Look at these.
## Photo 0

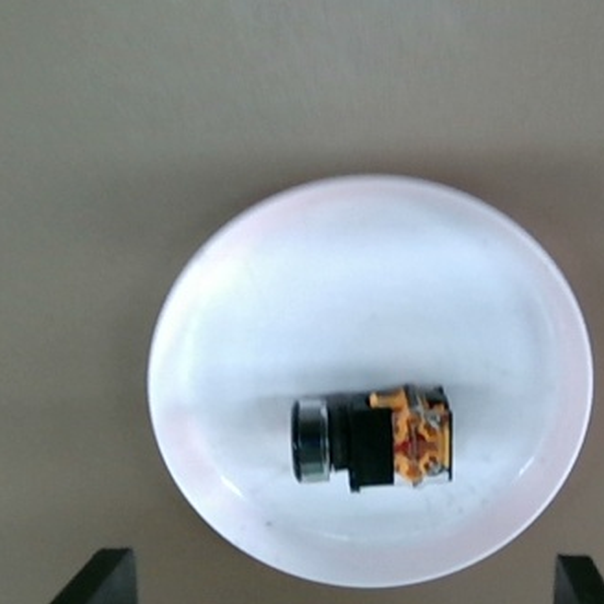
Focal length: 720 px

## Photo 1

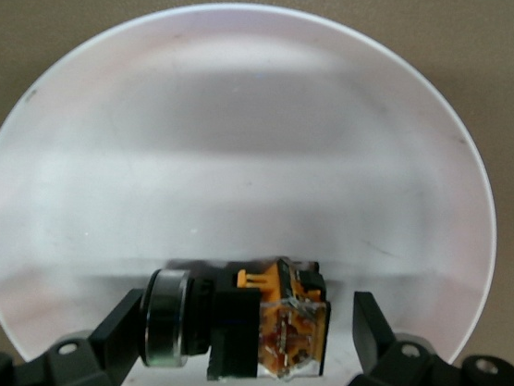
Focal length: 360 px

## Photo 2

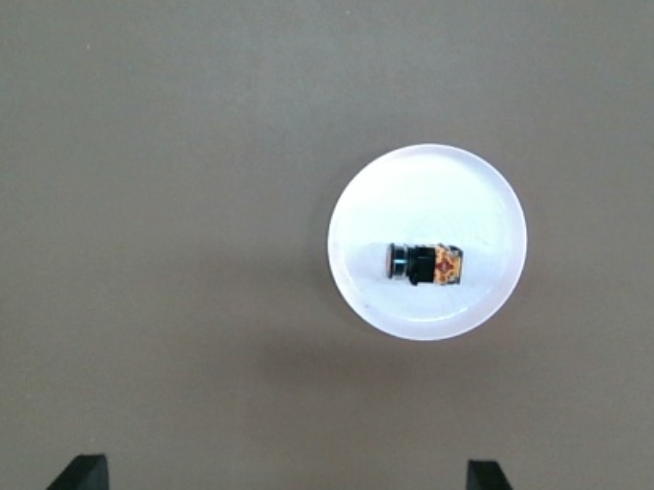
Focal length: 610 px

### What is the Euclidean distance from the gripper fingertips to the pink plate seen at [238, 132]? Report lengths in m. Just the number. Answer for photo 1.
0.080

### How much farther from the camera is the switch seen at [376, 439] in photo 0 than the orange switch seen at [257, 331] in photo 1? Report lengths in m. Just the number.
0.166

